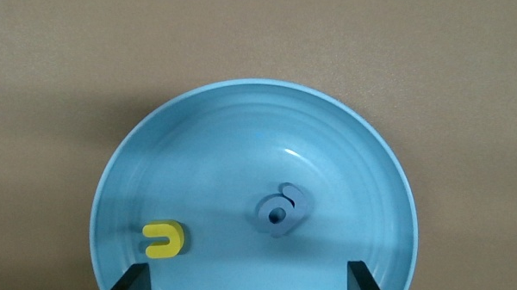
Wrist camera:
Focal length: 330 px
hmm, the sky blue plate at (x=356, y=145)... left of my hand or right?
Right.
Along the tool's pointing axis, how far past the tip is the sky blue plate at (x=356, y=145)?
Approximately 0.05 meters.
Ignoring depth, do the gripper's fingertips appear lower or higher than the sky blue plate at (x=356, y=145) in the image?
Lower.
